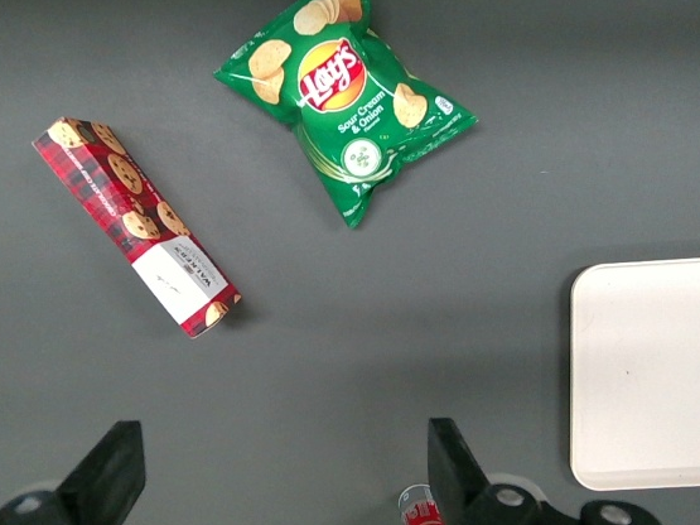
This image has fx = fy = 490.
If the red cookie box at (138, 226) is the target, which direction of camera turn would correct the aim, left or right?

left

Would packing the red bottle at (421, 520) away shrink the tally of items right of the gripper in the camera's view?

yes

